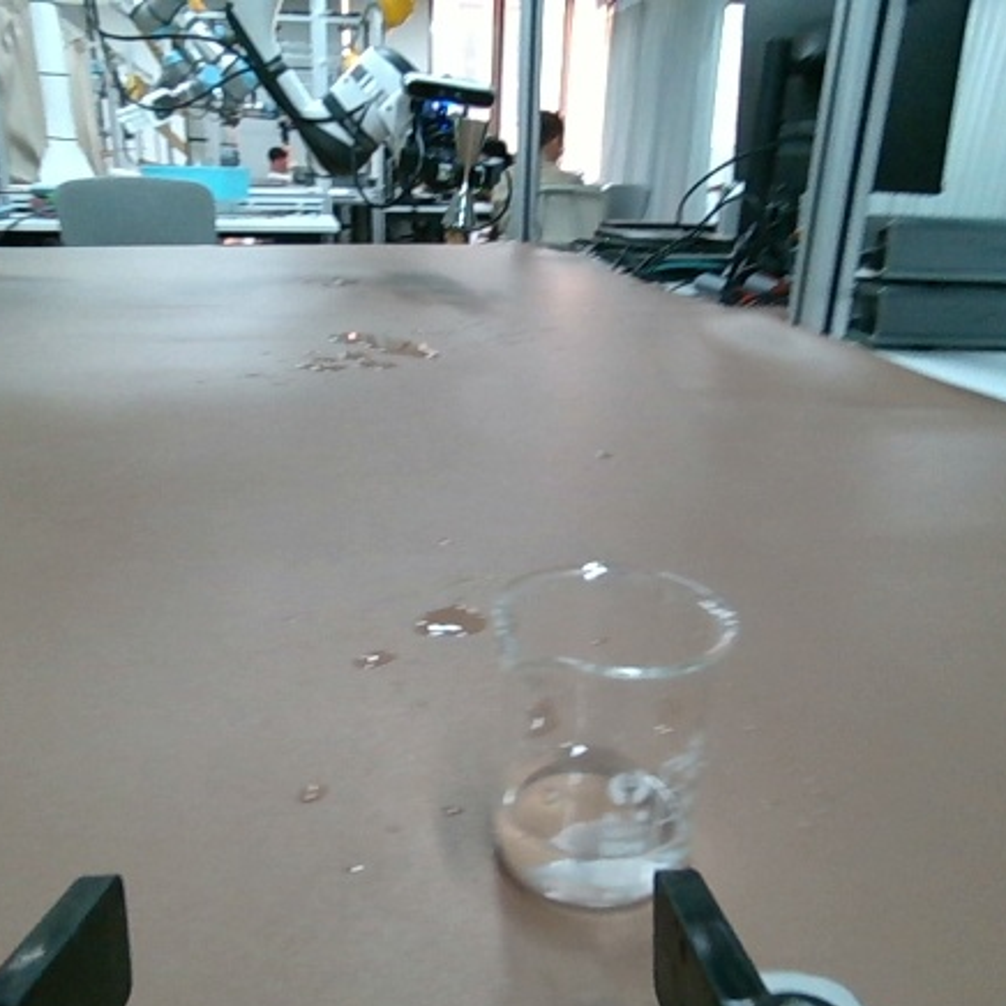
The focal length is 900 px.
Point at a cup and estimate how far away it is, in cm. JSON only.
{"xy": [610, 647], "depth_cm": 20.5}
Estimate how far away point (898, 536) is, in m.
0.40
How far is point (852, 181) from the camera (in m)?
0.76
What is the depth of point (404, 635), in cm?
30.7
